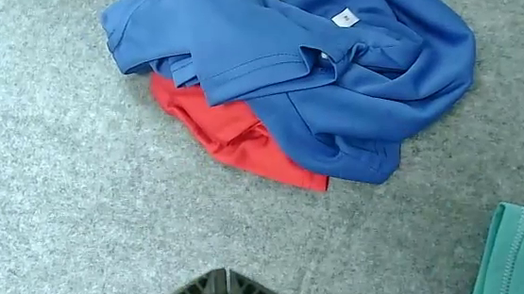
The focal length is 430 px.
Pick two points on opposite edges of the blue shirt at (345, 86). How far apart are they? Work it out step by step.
Physical size ≈ 22.6 cm
Edge pixels: (152, 86), (469, 86)
Size in the image = 469 − 152 = 317 px
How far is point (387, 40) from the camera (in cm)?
29.5
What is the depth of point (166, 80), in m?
0.325
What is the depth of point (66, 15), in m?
0.367
